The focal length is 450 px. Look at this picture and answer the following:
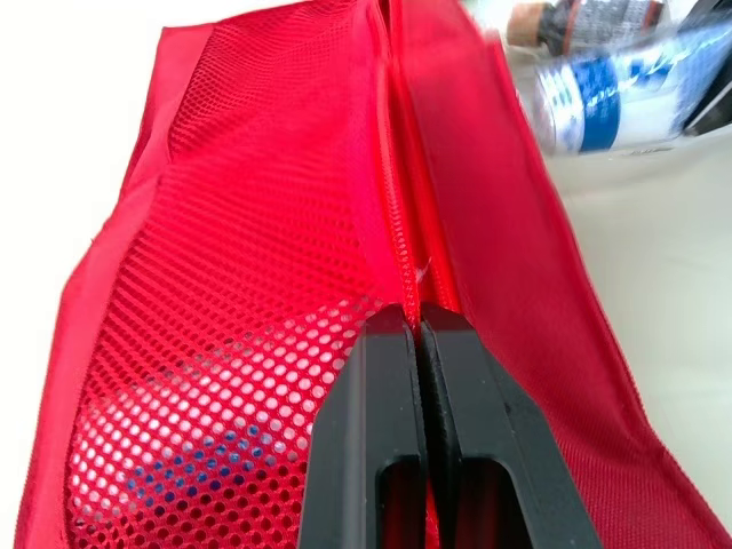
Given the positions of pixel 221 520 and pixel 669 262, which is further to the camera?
pixel 669 262

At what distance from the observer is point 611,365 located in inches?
4.98

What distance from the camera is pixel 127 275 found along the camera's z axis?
15.3cm

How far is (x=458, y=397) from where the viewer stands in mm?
65

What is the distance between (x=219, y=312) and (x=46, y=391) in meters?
0.07

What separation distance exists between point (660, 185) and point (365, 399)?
0.15 m

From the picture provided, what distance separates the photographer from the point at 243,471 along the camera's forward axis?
0.353 ft

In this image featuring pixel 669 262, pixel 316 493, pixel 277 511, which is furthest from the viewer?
pixel 669 262

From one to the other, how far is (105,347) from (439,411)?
4.64 inches

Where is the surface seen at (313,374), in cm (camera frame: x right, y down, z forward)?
(-1.3, 2.5, 11.3)

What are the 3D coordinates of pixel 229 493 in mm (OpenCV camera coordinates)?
(-33, 52, 107)

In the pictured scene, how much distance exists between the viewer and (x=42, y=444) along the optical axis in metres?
0.13

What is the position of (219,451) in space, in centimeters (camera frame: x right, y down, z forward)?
(-3.7, 4.4, 11.1)

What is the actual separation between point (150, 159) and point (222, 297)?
0.320ft

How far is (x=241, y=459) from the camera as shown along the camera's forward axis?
0.11 metres

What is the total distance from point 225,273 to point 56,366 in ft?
0.23

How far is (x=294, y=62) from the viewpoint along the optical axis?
194 millimetres

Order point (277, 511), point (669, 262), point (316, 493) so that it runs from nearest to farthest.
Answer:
1. point (316, 493)
2. point (277, 511)
3. point (669, 262)

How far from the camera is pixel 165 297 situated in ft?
0.47

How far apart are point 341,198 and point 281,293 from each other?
33 millimetres

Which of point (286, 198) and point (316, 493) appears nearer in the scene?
point (316, 493)

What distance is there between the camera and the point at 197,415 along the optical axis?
0.385 ft
